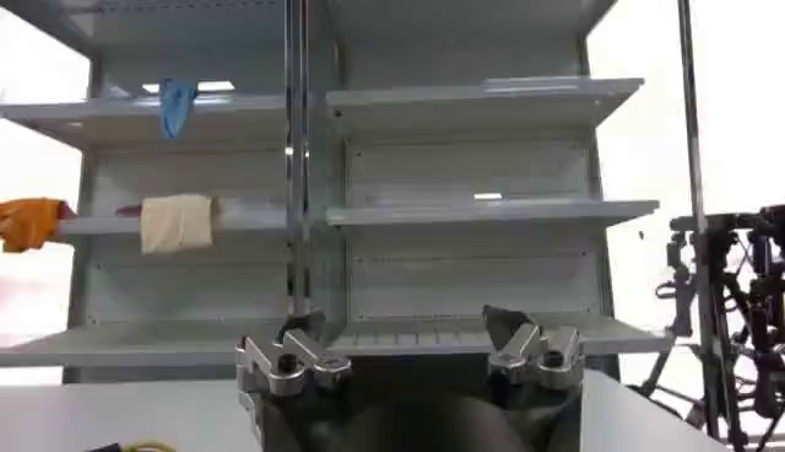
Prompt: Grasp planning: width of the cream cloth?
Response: Side to side, the width of the cream cloth is about 19.4 centimetres.

